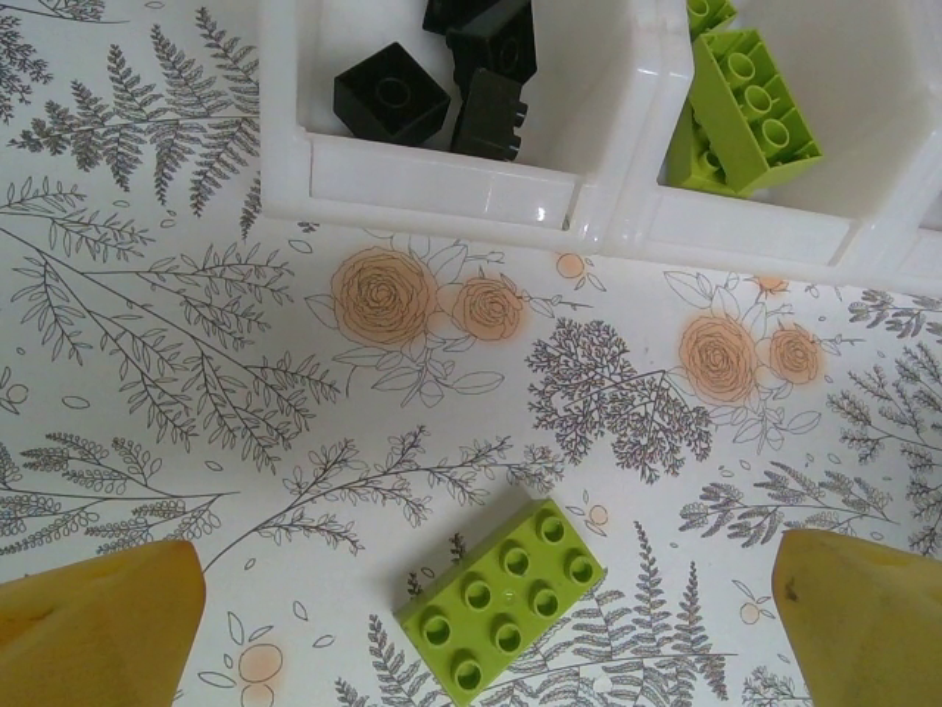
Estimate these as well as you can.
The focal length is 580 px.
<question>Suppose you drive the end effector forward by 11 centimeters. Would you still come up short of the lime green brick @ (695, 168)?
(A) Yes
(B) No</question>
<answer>A</answer>
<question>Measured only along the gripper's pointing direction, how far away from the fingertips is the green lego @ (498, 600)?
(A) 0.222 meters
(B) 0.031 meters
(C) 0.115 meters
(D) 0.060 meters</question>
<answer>D</answer>
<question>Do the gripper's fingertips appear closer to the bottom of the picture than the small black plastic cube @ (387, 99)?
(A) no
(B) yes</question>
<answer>B</answer>
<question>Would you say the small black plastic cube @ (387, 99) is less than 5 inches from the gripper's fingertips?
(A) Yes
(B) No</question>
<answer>B</answer>
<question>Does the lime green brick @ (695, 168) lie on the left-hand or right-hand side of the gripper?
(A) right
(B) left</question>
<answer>A</answer>
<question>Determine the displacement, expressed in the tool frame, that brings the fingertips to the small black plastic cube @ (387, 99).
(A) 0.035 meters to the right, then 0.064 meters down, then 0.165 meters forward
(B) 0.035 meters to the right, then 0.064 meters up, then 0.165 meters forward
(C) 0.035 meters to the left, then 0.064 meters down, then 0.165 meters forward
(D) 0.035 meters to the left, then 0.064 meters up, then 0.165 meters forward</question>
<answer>D</answer>
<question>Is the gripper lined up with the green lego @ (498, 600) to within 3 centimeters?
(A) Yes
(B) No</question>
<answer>B</answer>
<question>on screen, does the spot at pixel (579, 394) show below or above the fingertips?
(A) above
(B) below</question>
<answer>A</answer>
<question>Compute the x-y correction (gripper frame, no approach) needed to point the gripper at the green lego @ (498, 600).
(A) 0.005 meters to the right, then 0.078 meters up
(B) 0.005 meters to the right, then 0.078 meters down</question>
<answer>B</answer>
